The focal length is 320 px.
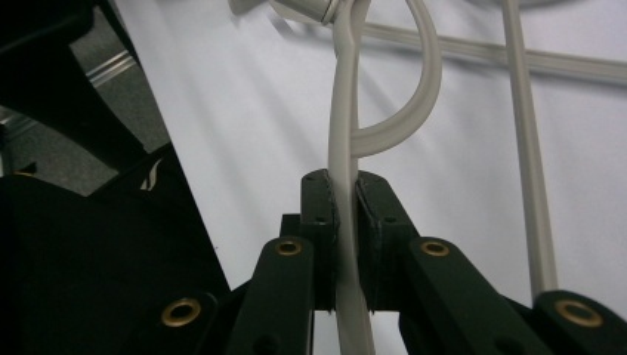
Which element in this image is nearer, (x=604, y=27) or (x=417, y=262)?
(x=417, y=262)

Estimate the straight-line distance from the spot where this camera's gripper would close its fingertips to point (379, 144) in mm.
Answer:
31

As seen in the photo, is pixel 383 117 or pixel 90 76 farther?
pixel 90 76

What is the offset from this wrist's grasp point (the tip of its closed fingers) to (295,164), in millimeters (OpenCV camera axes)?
(-21, -15, 107)

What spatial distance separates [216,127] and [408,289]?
0.206 meters

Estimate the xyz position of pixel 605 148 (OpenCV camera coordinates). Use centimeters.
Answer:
(16.9, -1.7, 18.4)

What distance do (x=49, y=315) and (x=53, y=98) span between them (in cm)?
26.6

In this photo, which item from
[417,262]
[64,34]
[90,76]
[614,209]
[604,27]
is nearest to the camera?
[417,262]

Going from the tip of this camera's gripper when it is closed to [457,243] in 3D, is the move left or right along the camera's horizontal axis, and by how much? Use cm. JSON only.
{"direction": "right", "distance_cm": 7.4}

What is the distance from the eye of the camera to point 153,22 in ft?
0.979

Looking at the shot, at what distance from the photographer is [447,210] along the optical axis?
7.48 inches

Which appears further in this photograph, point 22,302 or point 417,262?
point 22,302

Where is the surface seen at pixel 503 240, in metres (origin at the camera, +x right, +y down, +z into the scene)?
(0.107, 0.035, 0.178)

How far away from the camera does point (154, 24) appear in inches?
11.71

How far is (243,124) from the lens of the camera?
0.239m

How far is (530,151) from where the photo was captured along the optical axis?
189 millimetres

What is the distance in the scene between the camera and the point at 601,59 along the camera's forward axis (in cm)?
20.1

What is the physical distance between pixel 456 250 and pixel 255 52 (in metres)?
0.237

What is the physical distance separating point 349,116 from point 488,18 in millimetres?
180

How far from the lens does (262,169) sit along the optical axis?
0.223 metres

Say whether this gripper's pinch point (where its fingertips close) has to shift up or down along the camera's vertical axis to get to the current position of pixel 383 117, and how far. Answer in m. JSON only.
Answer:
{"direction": "up", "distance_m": 0.047}

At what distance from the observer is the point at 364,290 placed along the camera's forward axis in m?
0.086

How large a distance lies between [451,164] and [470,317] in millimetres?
162

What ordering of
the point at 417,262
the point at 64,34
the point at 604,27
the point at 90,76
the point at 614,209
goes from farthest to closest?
the point at 90,76
the point at 64,34
the point at 604,27
the point at 614,209
the point at 417,262

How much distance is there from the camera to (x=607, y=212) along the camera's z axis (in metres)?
0.173

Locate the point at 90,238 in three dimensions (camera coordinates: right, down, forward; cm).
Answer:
(-17.8, 5.0, 25.7)

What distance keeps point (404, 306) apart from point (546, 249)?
13.9 centimetres
